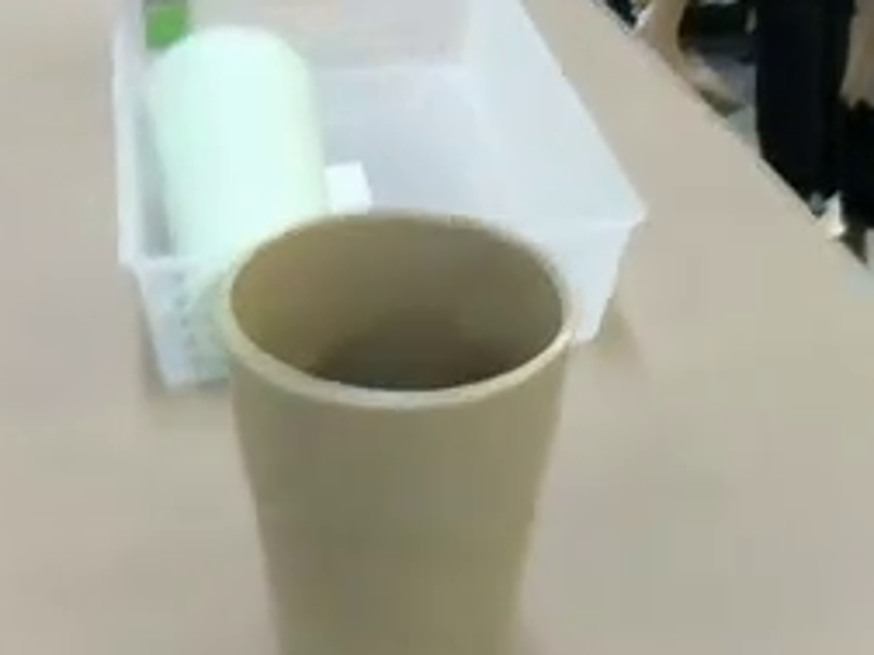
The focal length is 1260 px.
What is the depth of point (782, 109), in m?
2.148
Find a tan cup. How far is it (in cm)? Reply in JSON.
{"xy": [400, 341], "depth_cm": 35.2}
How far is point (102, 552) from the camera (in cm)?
44.9
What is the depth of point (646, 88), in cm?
78.8
